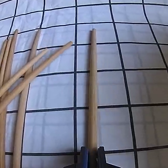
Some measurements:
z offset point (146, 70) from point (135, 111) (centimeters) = 2
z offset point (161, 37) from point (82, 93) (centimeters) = 4
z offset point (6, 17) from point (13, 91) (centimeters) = 8
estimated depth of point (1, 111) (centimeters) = 14
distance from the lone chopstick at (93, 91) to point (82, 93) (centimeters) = 1
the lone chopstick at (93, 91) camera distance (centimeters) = 15
